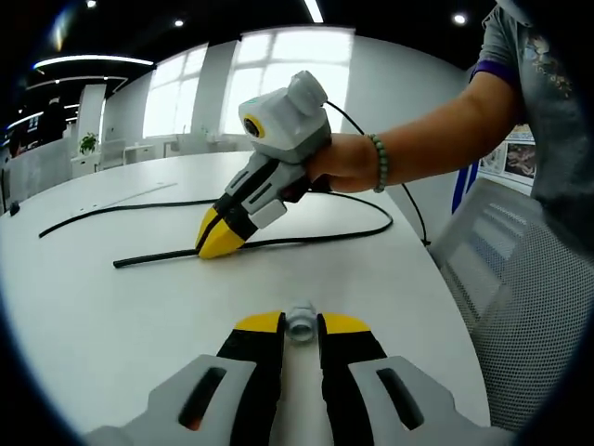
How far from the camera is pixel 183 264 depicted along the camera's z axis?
174mm

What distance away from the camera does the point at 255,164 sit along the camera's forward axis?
0.701 ft

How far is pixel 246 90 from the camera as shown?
241.8 cm

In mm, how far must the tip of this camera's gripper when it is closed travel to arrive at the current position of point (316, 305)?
48

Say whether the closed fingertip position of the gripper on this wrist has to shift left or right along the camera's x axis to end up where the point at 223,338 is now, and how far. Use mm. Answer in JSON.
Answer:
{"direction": "left", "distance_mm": 57}

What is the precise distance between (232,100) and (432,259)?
329.1 centimetres

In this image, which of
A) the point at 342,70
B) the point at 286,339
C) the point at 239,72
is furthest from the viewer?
the point at 239,72

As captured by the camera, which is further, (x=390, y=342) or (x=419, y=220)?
(x=419, y=220)

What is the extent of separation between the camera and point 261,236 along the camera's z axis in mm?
261

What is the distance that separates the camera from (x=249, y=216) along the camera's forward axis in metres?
0.180

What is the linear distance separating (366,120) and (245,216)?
243.9 centimetres

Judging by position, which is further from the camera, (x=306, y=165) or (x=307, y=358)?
(x=306, y=165)

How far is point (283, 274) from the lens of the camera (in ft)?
0.636

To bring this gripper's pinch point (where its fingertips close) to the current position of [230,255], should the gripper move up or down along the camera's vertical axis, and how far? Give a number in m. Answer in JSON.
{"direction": "up", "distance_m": 0.024}

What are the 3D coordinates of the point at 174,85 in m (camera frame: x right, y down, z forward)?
(-2.624, -2.912, 2.708)

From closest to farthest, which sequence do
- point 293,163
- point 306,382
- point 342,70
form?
1. point 306,382
2. point 293,163
3. point 342,70

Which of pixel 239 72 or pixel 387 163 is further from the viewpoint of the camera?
pixel 239 72

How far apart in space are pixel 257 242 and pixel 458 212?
0.329 meters

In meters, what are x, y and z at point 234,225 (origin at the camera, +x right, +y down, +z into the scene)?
(-0.063, 0.000, 0.180)

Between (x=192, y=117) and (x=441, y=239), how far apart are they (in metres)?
3.895

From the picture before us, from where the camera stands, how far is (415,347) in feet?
0.391

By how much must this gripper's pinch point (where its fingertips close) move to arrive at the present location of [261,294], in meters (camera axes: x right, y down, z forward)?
(-0.037, 0.002, 0.047)

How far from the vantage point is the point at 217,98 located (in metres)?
2.548

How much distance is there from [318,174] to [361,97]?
247.6cm

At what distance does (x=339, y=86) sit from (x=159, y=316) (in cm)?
274.1

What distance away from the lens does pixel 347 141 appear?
190 millimetres

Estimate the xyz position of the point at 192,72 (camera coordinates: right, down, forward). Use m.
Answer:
(-2.090, -2.971, 2.513)
